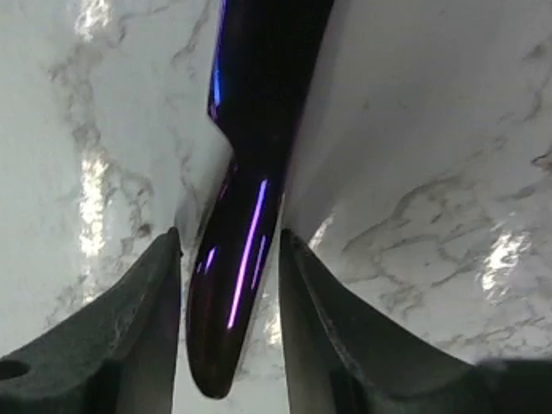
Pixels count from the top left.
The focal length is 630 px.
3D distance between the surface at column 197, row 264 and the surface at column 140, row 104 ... 4.6 centimetres.
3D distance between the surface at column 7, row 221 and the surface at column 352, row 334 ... 10.5 centimetres.
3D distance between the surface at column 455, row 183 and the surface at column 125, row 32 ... 7.5 centimetres.
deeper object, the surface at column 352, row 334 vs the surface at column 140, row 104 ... The surface at column 140, row 104.
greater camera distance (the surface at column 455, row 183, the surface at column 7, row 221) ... The surface at column 7, row 221.
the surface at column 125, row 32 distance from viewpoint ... 11.7 centimetres.
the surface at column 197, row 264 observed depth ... 15.7 centimetres.
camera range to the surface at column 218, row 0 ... 11.1 centimetres.
